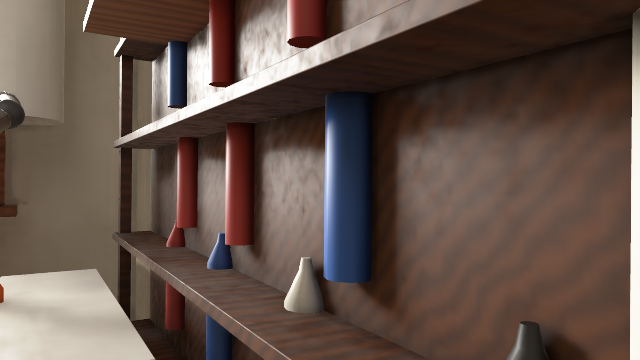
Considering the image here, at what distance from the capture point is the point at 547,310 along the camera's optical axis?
0.41 metres

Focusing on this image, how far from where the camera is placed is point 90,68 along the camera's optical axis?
253.0 centimetres

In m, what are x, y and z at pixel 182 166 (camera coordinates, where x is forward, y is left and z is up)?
(1.302, 0.386, 0.038)

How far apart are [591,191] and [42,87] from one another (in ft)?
7.43

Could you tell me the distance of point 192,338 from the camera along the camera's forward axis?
4.413 feet

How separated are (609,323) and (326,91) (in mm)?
408

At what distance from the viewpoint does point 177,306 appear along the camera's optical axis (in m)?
1.40

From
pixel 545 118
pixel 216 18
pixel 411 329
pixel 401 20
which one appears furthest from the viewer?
pixel 216 18

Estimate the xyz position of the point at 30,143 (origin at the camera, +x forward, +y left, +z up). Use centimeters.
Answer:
(238.6, 149.1, 18.8)

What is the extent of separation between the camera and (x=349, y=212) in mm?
617

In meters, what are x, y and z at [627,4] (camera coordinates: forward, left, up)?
(0.310, -0.205, 0.117)

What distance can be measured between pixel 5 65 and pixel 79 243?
3.254 ft

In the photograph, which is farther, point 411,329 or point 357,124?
point 357,124

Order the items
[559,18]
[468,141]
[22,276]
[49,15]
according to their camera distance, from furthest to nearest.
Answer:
[49,15] > [22,276] > [468,141] > [559,18]

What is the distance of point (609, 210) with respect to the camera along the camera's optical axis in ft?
1.21

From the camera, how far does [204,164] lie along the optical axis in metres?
1.26

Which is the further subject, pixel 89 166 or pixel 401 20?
pixel 89 166

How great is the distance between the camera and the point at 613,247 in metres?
0.37

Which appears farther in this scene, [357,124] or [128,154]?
[128,154]

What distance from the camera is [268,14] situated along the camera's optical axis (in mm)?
921

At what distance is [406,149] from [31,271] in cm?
247.1

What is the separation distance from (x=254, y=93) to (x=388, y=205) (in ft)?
0.78

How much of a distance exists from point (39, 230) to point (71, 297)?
1360 mm
